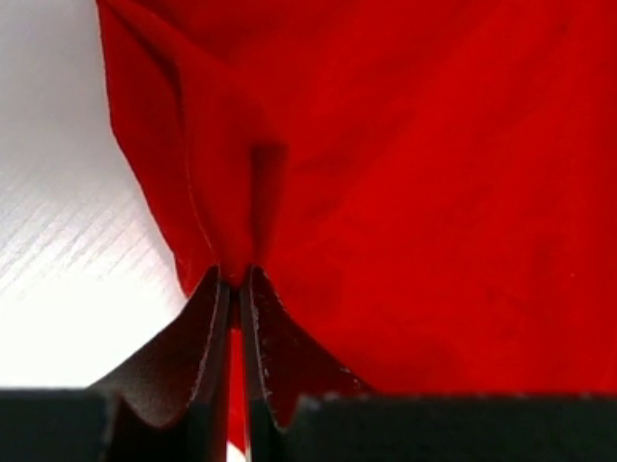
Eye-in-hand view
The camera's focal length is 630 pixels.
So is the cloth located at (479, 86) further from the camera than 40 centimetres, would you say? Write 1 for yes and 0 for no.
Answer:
0
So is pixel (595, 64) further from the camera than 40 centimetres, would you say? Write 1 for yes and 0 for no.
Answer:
0
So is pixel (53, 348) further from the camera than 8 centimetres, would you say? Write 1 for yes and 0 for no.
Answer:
1
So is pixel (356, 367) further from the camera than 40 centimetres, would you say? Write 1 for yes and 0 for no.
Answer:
0
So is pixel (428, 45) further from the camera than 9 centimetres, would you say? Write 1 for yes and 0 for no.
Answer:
1
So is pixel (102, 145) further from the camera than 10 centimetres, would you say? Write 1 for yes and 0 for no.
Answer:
1
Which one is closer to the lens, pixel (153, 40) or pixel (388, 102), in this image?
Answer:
pixel (153, 40)
